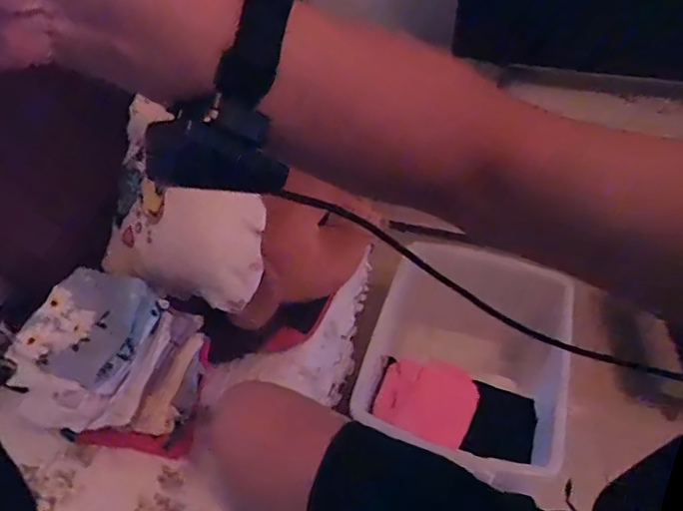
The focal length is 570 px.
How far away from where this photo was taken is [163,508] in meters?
0.74

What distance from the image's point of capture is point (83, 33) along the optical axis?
247 mm

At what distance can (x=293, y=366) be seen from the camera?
90.7cm

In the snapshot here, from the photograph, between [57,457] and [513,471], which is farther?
[513,471]

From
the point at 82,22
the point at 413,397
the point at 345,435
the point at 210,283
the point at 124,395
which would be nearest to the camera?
the point at 82,22

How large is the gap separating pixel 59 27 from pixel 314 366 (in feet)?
2.50

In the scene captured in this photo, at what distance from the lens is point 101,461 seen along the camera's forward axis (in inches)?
30.87

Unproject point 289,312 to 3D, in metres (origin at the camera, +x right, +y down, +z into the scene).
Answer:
(-0.086, 0.095, 0.934)

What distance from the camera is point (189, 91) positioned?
0.922 ft

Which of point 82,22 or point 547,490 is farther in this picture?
point 547,490

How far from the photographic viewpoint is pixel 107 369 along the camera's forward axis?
0.72 metres

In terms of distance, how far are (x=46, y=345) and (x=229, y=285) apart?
0.26 m

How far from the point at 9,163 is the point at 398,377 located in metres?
0.82

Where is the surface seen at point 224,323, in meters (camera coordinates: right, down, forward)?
(-0.185, 0.108, 0.895)

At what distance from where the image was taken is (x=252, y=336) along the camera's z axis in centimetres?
91.7

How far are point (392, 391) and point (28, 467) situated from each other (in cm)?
68.8

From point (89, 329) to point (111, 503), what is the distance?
0.23 meters

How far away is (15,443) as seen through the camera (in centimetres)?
76.6

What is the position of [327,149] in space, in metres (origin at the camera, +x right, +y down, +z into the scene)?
(-0.009, -0.065, 0.348)

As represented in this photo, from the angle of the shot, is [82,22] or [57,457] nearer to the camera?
[82,22]

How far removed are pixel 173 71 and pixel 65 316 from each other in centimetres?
64.3

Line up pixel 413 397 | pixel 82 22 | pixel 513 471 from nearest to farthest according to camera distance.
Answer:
1. pixel 82 22
2. pixel 513 471
3. pixel 413 397

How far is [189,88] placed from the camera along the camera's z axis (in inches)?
11.03
